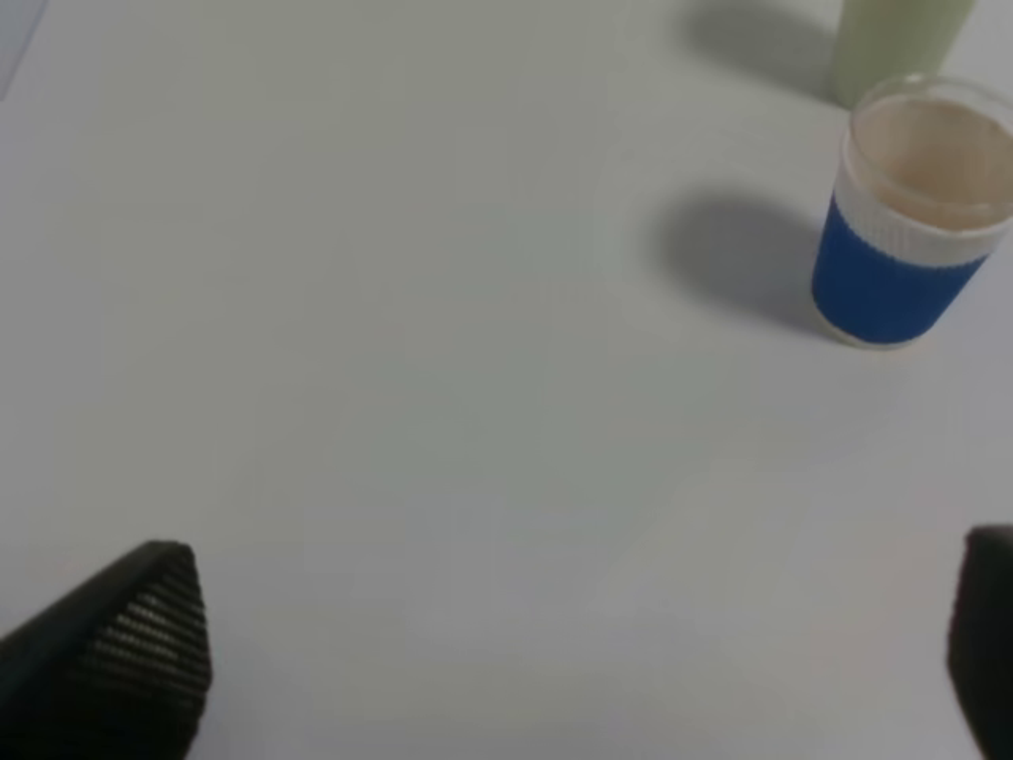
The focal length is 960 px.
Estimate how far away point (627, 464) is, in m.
0.38
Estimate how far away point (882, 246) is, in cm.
35.4
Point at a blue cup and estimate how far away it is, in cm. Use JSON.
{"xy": [920, 214], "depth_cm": 33.8}
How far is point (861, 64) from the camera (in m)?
0.47
